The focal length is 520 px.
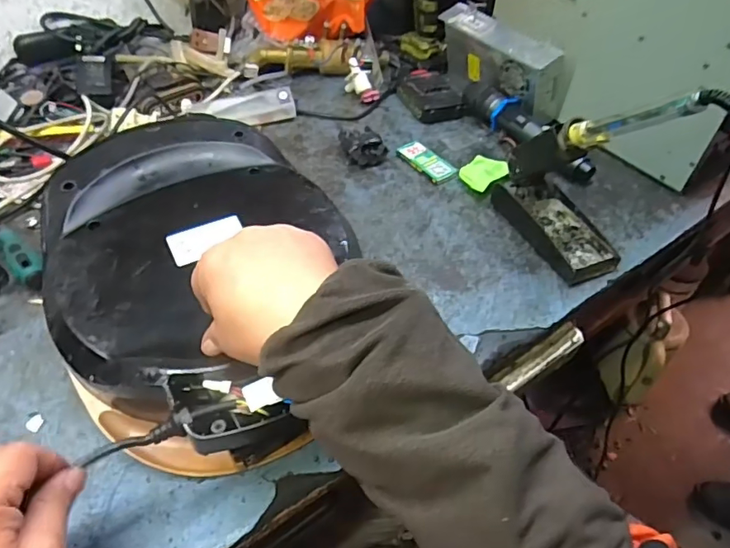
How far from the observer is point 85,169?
490 millimetres

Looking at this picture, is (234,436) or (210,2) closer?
(234,436)

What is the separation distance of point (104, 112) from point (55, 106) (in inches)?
3.79

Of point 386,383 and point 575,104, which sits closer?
point 386,383

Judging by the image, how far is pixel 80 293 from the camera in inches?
16.62

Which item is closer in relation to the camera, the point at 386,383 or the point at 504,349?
the point at 386,383

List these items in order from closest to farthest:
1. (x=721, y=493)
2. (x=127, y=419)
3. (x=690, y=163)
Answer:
(x=127, y=419) → (x=690, y=163) → (x=721, y=493)

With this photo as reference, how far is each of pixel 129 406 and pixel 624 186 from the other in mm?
667

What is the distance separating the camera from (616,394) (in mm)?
1346

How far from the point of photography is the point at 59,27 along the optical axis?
2.673 feet

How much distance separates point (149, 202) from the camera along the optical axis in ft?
1.589

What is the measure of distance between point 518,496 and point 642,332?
114.9 centimetres

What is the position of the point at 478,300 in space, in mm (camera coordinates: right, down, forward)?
(124, 29, 565)

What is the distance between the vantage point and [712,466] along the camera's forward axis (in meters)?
1.304

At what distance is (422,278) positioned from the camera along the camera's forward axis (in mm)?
586

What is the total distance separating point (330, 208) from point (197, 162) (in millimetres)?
146

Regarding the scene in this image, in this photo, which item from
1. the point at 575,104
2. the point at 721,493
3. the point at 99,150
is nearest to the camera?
the point at 99,150

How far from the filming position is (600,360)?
1375mm

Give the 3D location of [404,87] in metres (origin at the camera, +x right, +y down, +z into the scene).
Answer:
(0.064, -0.304, 0.845)

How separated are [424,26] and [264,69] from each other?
11.13 inches

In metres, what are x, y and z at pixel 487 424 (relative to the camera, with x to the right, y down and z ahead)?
(0.066, 0.081, 0.279)

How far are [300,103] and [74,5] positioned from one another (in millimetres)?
382

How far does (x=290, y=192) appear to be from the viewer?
511 mm
